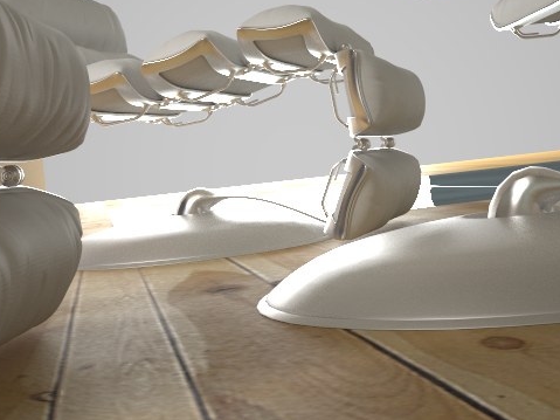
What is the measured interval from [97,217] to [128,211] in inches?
12.4

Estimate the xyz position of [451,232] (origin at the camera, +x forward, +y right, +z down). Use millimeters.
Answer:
(972, 161, 20)

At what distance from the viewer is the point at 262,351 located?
80cm

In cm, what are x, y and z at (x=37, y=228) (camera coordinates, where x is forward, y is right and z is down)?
(89, -20, 2)

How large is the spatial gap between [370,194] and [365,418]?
1010 mm

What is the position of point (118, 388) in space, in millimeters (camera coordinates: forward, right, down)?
(724, -110, 121)

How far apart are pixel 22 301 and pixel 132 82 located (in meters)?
0.90

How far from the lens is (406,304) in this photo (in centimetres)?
85

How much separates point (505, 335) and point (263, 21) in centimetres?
93

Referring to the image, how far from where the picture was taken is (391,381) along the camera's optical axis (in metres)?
0.65

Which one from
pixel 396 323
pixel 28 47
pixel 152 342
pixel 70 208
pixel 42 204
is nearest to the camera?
pixel 28 47

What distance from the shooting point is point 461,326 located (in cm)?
80

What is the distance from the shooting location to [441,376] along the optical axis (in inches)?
25.6

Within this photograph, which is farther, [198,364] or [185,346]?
[185,346]

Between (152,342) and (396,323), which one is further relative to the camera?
(152,342)

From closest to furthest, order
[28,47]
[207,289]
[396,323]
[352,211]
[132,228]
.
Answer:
[28,47], [396,323], [207,289], [352,211], [132,228]

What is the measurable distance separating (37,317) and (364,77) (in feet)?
2.57

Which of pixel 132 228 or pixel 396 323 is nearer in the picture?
pixel 396 323

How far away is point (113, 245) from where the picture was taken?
1.74 meters

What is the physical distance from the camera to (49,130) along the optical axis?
0.89 m

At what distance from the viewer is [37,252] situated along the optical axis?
33.7 inches

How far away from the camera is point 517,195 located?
3.33 ft

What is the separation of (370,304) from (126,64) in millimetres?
941
